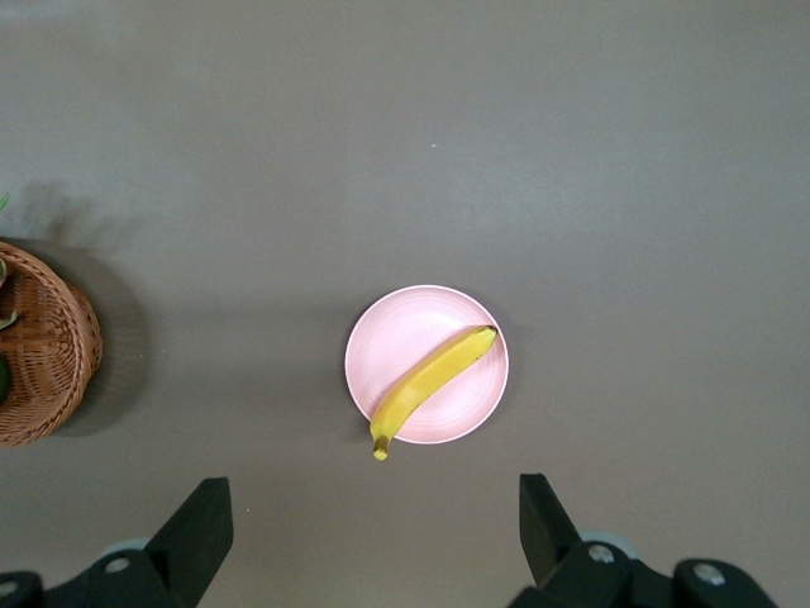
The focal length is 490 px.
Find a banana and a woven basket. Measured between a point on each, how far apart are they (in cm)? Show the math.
Banana: at (471, 345), depth ≈ 56.9 cm
Woven basket: at (52, 347), depth ≈ 59.6 cm
Offset across the image ≈ 51.1 cm
Depth offset = 59.6 - 56.9 = 2.7 cm
Straight-line distance = √(offset across the image² + depth offset²) = √(51.1² + 2.7²) = 51.2 cm
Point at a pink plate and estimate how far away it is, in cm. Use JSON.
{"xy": [411, 319], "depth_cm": 59.9}
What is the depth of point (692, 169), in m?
0.569
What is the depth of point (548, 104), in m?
0.566
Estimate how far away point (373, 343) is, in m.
0.604
